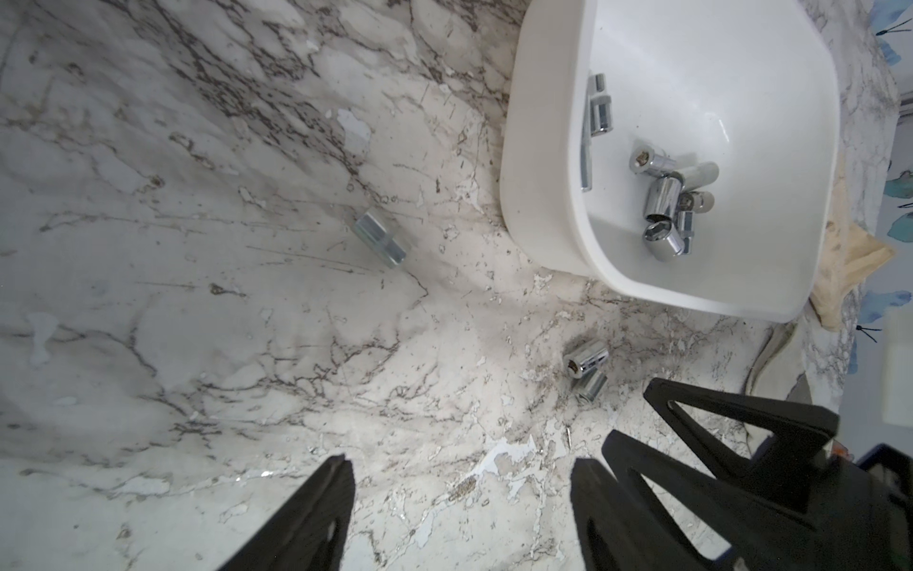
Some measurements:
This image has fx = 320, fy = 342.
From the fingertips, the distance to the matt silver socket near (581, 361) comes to 12.8 cm.
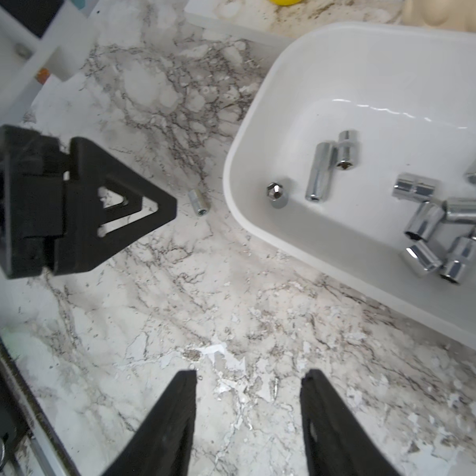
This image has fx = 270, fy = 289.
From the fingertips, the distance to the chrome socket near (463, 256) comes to 18.0 cm.
